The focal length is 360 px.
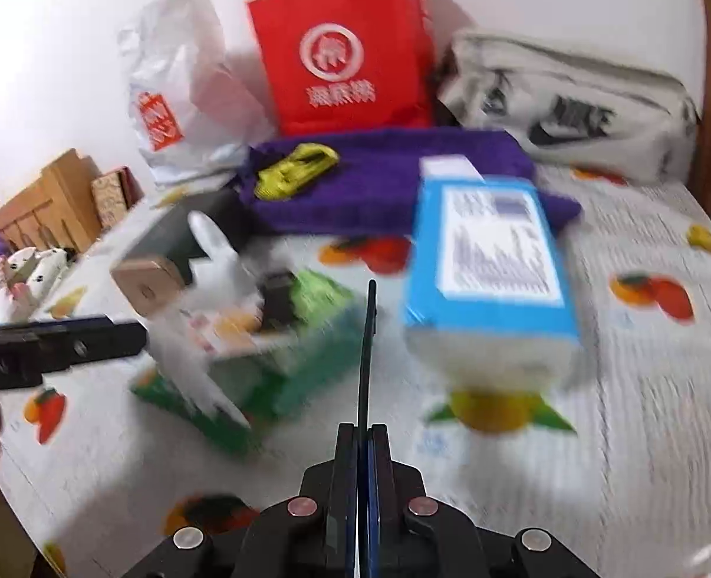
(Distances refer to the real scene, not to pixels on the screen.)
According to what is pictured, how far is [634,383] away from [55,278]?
4.769 feet

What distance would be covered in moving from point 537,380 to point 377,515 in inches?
5.52

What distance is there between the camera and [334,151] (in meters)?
0.49

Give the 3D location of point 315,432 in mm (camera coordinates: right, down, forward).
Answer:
(-23, 80, 192)

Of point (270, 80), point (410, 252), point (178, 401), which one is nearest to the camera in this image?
point (178, 401)

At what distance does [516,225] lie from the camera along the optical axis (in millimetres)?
211

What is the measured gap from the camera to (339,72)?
0.44 meters

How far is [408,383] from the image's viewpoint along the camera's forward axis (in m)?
0.21

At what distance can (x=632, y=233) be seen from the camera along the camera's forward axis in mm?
287

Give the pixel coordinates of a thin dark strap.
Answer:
(364,383)

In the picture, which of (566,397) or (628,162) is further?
(628,162)

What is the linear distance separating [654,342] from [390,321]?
7.69 inches

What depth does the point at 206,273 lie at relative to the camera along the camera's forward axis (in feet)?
0.81

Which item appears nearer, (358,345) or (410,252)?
(358,345)

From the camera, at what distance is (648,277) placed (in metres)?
0.24

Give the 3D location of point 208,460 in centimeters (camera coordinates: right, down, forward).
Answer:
(-8.9, 10.0, 18.7)

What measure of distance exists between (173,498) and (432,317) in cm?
18.1

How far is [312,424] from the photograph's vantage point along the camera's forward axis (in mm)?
196
